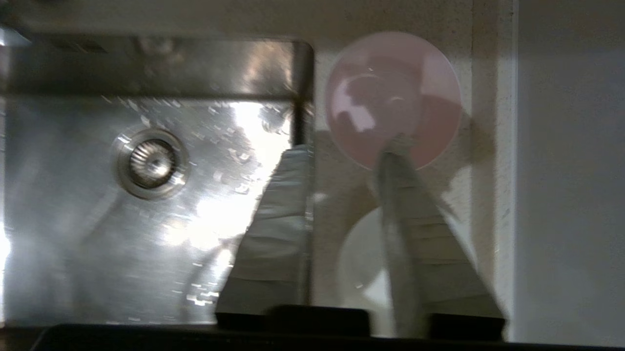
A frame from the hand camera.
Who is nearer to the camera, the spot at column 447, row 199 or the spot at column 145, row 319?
the spot at column 447, row 199
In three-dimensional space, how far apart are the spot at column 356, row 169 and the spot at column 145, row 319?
41.5 cm
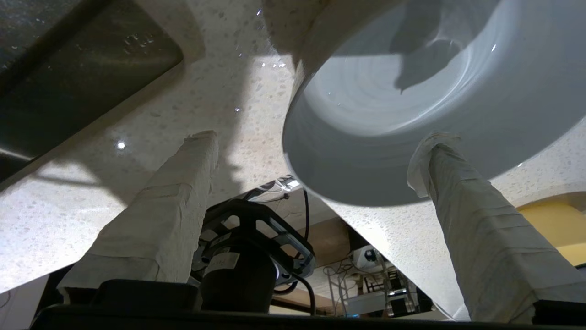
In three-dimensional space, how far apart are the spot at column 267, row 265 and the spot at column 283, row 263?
2.6 cm
